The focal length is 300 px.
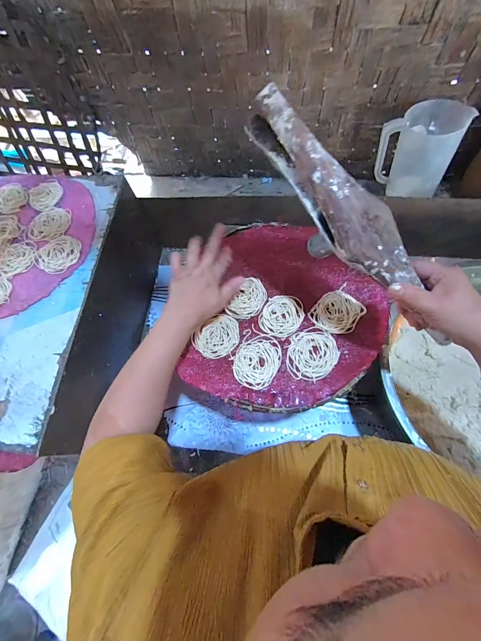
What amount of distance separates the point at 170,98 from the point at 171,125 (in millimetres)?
61

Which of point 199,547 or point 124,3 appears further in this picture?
point 124,3

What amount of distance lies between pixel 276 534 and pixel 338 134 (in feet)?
2.395

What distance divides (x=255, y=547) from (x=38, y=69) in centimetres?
85.8

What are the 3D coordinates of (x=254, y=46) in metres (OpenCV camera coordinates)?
(0.025, -0.475, 0.512)

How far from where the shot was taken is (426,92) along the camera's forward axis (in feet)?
1.802

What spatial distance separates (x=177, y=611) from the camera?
0.185 m

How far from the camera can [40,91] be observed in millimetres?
620

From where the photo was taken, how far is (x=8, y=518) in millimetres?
1148

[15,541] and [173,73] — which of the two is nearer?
[173,73]

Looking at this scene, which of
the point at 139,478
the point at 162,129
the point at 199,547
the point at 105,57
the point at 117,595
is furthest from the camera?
the point at 162,129

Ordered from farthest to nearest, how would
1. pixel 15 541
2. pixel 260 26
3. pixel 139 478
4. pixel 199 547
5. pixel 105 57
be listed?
pixel 15 541
pixel 105 57
pixel 260 26
pixel 139 478
pixel 199 547

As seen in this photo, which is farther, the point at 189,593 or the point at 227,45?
the point at 227,45

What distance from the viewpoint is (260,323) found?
486mm

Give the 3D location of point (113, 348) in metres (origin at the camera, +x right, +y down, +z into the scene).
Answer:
(-0.247, 0.055, 0.575)

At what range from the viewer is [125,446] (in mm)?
304

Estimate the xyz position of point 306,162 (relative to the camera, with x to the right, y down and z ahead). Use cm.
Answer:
(6.6, -15.8, 29.5)

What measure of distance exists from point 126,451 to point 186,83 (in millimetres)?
668

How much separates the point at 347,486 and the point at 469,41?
27.50 inches

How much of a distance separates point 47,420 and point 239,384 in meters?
0.279

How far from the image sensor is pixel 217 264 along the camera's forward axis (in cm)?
47.7

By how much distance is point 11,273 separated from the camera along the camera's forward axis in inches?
20.62

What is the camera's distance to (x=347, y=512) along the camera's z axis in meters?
0.257
